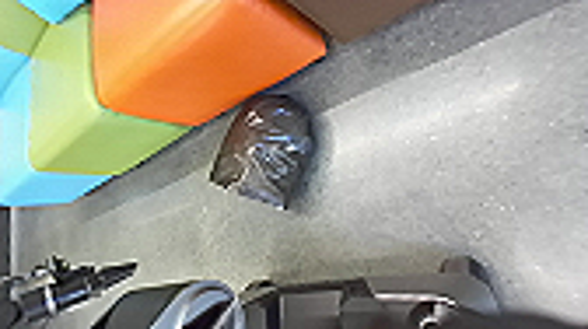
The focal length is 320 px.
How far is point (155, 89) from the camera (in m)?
0.847
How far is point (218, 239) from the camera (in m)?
1.193
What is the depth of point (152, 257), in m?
1.441
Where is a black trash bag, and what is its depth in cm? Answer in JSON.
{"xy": [264, 155], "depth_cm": 85.7}
